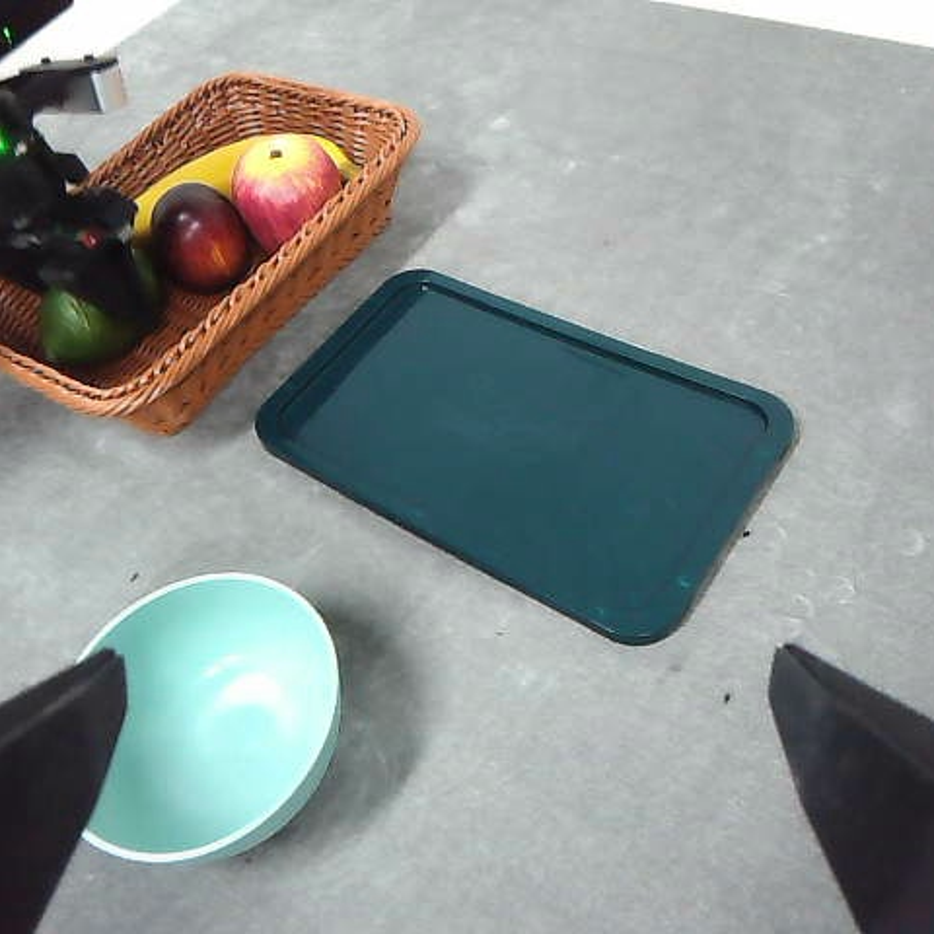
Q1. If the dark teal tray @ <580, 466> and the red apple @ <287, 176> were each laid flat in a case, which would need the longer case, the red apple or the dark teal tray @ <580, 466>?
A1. The dark teal tray.

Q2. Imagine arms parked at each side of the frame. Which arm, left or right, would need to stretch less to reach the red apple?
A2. Left.

